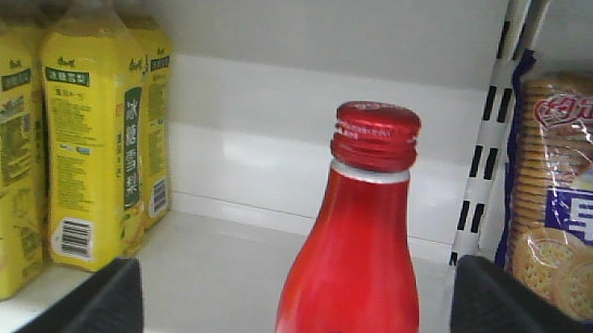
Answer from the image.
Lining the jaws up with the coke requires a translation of 1.6 centimeters to the right and 3.6 centimeters down.
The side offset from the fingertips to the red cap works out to 2.4 centimeters to the right.
